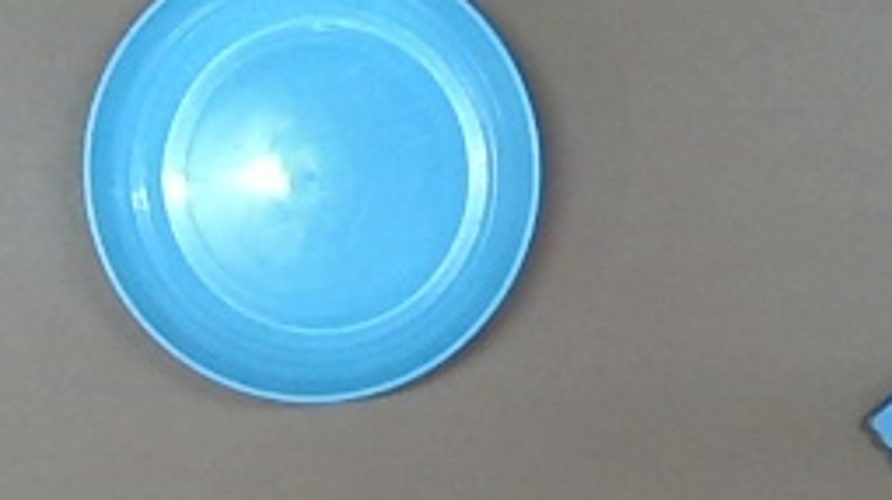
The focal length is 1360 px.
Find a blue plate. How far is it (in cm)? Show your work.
Pixel: (313, 162)
Endpoints: (85, 171), (536, 171)
Span in pixels = 536 - 85 = 451 px
Actual span ~ 19.7 cm
Distance = focal length * actual span / span in pixels = 1360 * 19.7 / 451 = 59.4 cm
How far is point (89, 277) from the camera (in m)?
0.621
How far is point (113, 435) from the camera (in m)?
0.628
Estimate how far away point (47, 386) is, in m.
0.627
